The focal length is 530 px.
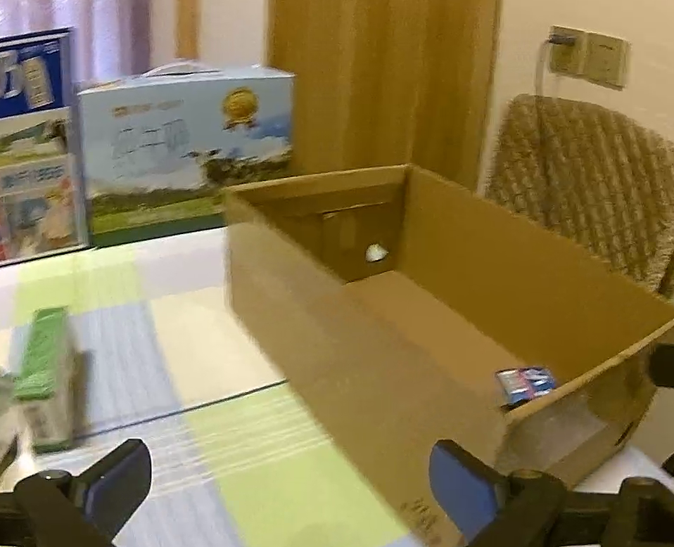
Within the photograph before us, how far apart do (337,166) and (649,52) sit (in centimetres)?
58.9

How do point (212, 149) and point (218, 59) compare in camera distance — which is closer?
point (212, 149)

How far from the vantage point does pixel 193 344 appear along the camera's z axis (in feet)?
1.500

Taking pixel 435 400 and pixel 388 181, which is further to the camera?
pixel 388 181

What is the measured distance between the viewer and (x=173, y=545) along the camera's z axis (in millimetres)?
275

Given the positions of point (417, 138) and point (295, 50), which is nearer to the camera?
point (295, 50)

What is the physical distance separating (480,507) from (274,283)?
303 millimetres

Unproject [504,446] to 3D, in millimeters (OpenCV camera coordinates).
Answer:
(76, 76, 218)

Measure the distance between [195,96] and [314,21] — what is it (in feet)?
0.949

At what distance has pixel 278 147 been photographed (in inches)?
26.45

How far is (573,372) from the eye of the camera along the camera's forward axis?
41.8cm

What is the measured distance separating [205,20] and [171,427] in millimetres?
876

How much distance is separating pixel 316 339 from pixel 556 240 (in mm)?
218

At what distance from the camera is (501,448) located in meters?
0.220

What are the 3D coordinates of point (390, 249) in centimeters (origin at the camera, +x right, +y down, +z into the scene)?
(6.0, -2.8, 58.9)

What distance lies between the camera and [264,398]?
0.405m

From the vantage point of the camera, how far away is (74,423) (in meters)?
0.355

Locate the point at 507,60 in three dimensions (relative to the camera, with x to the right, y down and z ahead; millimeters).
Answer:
(350, -436, 967)

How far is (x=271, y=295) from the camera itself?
1.337 feet

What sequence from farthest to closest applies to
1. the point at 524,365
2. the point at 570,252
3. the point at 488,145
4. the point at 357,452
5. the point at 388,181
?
the point at 488,145
the point at 388,181
the point at 524,365
the point at 570,252
the point at 357,452

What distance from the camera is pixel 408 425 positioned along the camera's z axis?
0.914 ft

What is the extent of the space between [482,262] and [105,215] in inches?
17.28

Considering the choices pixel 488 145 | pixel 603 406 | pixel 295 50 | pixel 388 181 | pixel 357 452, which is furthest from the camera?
pixel 488 145
